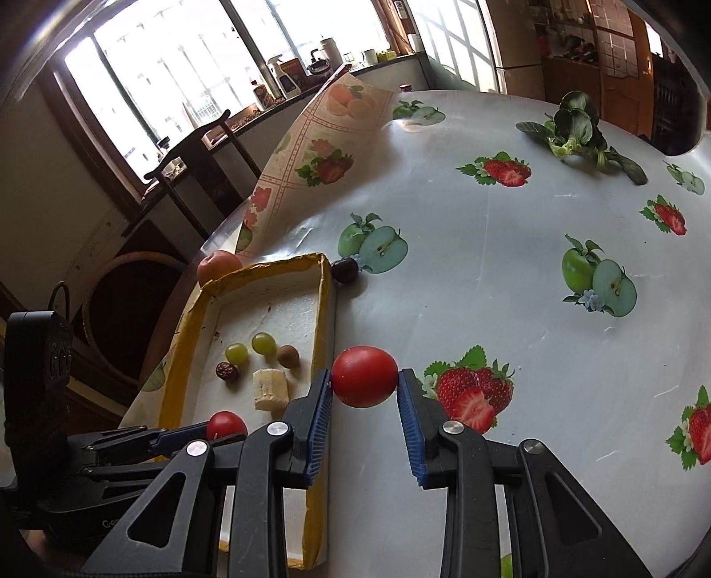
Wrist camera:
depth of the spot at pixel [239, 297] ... 13.3 in
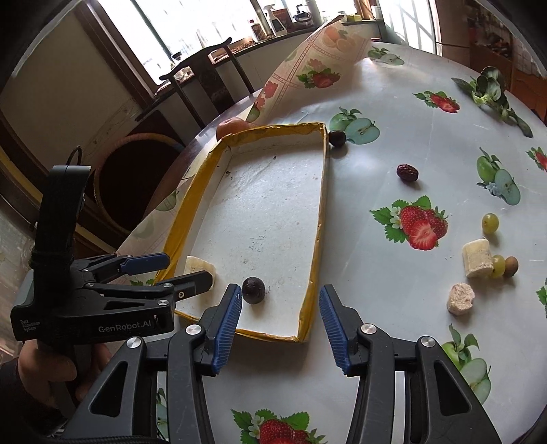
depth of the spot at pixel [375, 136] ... 10.8 in
